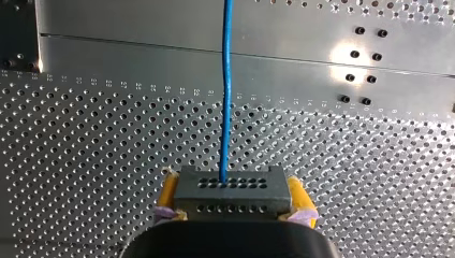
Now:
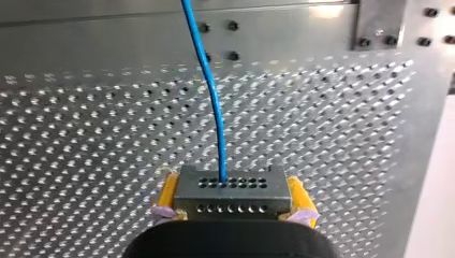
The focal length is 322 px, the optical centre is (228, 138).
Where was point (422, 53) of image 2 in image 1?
out of view
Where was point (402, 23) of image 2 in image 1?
out of view
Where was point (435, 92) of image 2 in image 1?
out of view
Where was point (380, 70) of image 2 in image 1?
out of view
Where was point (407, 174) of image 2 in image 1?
out of view
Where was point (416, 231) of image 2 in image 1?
out of view
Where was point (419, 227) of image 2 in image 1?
out of view
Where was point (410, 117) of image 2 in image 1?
out of view
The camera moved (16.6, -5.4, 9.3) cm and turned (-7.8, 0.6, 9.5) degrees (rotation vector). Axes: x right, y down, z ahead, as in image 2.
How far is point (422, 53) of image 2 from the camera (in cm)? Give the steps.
Match in image 1: out of view, so can't triangulate
Depth by eye ≈ 36.3 cm
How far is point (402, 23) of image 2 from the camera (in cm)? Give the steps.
Match in image 1: out of view, so can't triangulate
Depth by eye ≈ 34.2 cm
